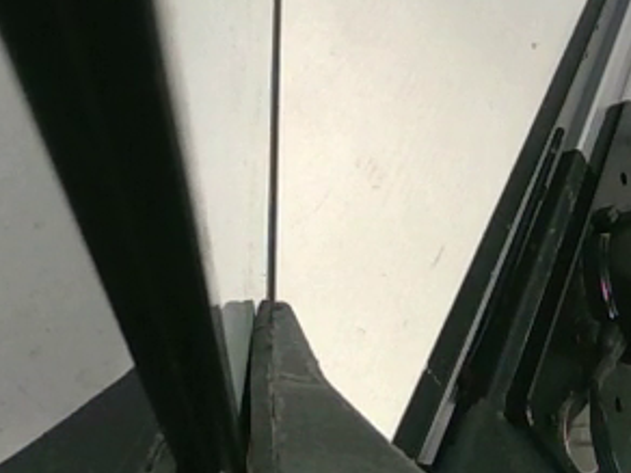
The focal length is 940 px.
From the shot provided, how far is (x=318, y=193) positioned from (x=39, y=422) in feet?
0.390

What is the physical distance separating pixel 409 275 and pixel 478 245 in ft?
0.156

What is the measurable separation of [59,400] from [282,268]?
8.4 cm

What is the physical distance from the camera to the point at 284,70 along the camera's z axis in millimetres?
292

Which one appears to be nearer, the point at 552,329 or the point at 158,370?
the point at 158,370

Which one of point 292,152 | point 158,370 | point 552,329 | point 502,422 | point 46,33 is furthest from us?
point 552,329

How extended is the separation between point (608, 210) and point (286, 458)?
13.75 inches

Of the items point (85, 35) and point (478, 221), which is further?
point (478, 221)

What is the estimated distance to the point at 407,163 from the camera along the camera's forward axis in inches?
13.02

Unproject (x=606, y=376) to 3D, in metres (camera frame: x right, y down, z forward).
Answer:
(0.117, 0.056, 0.383)

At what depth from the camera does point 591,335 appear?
0.386 meters

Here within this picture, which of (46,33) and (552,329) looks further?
(552,329)

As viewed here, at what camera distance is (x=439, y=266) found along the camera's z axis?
33.4cm

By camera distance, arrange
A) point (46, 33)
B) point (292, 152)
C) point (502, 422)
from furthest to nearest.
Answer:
point (502, 422) → point (292, 152) → point (46, 33)

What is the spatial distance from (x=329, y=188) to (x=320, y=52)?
1.81 inches

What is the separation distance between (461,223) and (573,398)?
8.4cm

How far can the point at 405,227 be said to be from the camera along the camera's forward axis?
0.324 m

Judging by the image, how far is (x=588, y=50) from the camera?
0.461 m

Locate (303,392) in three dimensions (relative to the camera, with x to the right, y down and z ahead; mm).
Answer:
(-1, 17, 102)

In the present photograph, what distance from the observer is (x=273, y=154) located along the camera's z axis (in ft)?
0.941

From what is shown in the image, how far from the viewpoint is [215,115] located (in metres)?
0.273

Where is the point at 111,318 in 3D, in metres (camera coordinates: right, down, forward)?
(-0.050, 0.020, 0.229)

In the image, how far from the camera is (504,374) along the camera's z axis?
343mm
